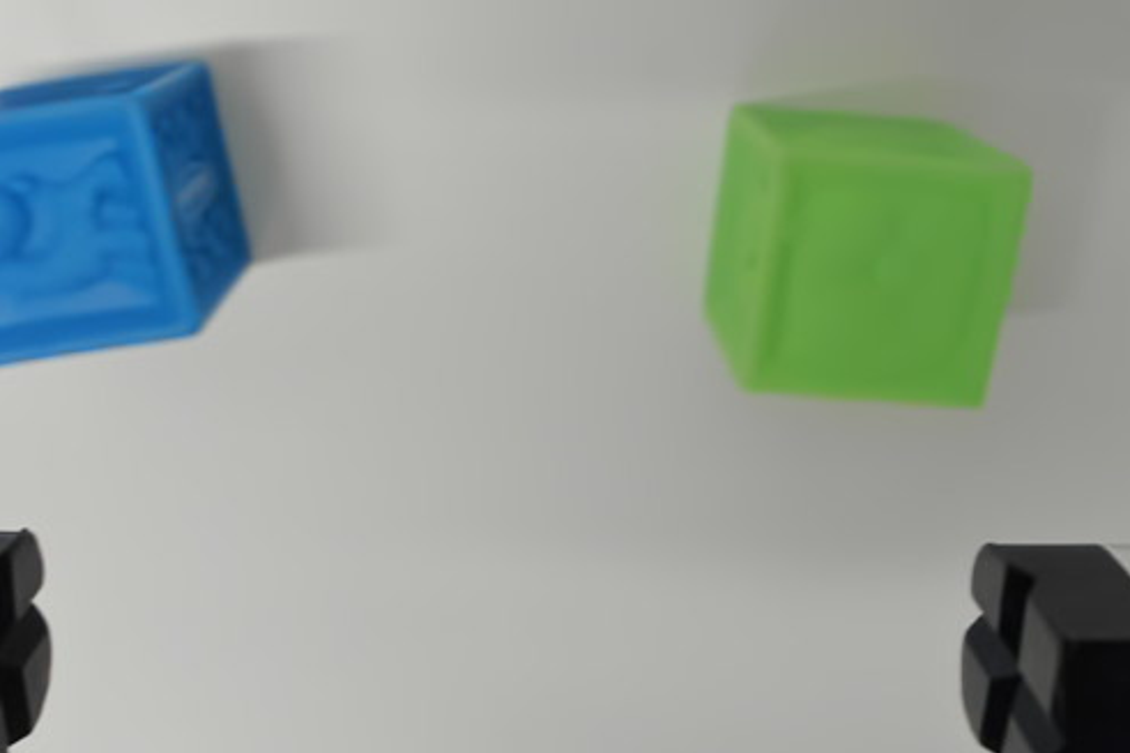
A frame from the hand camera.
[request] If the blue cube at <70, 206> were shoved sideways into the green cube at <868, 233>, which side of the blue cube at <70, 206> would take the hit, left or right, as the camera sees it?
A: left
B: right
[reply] B
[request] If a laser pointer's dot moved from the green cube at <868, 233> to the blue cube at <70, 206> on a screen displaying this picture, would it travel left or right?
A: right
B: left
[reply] B
